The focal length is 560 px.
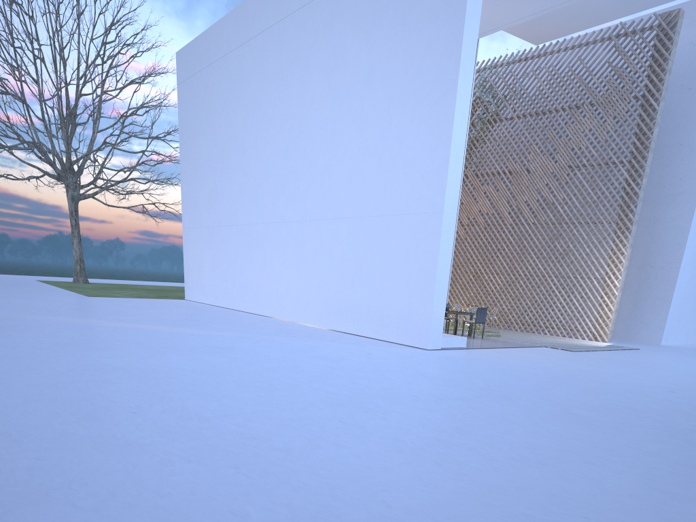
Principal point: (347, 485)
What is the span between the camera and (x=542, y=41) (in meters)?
7.87

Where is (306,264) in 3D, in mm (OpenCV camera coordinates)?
(-581, -3127, 7907)

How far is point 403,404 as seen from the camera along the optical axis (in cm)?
347

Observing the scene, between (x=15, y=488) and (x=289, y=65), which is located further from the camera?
(x=289, y=65)

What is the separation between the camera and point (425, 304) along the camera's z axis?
6.13 m

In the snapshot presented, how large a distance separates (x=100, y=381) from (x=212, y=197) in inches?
315

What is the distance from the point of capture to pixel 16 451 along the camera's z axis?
7.23 ft

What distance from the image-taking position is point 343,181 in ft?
22.8

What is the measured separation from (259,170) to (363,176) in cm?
272

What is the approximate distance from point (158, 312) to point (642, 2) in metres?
7.33

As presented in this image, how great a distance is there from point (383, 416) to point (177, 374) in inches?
65.3

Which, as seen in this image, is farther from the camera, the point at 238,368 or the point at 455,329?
the point at 455,329

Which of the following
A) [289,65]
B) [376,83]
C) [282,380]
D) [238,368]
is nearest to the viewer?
[282,380]

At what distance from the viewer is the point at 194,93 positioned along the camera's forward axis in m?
10.00

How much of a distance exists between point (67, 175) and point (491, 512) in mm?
16030

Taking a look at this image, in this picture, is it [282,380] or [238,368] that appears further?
[238,368]

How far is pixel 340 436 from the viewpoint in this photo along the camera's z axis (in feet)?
8.90

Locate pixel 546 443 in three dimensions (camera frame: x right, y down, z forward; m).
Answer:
(1.00, -0.21, 2.83)

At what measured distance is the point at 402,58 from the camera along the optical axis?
19.2ft

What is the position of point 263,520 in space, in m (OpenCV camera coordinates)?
(-0.26, 0.11, 1.75)

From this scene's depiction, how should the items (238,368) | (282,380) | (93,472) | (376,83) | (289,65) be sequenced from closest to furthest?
(93,472)
(282,380)
(238,368)
(376,83)
(289,65)

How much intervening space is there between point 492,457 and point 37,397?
2.42 m

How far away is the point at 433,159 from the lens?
5.70 m
